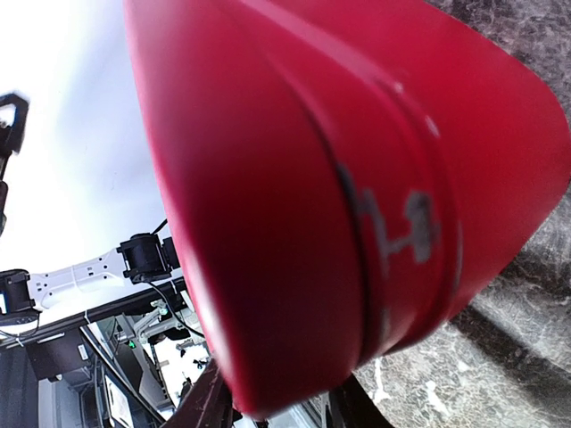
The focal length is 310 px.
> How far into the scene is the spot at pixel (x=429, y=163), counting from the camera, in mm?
48 millimetres
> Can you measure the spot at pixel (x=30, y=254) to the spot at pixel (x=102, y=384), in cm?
511.3 centimetres
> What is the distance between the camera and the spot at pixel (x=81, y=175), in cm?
60.1 centimetres
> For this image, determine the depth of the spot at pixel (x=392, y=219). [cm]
4.8 centimetres
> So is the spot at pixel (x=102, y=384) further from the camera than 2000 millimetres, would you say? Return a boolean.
true
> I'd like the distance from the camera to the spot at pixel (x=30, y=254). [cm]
61.0 centimetres
